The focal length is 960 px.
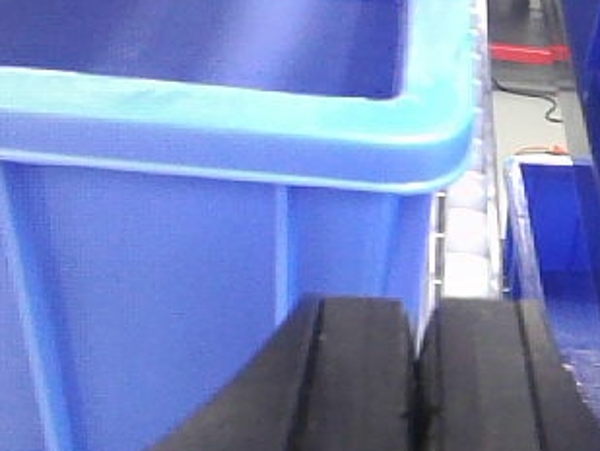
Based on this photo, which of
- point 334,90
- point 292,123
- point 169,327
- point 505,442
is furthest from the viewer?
point 334,90

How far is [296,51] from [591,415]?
20.24 inches

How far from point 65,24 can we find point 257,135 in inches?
16.91

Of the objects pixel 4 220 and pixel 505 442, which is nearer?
pixel 505 442

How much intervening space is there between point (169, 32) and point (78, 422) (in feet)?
1.176

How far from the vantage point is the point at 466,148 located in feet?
0.734

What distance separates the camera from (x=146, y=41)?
0.595m

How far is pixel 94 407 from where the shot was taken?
0.959 ft

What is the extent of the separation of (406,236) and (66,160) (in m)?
0.082

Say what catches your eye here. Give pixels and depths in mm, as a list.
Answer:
- blue bin (187, 123): 219 mm

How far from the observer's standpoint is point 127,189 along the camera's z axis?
233 millimetres

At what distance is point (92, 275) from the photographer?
0.255m

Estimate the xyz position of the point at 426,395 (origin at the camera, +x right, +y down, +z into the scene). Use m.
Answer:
(0.012, 0.017, 0.095)

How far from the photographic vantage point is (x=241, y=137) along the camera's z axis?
214 millimetres

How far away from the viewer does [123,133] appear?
0.221 metres

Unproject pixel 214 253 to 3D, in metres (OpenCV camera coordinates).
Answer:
(-0.021, 0.007, 0.244)

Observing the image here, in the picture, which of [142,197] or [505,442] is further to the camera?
[142,197]

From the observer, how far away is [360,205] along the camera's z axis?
0.227 meters
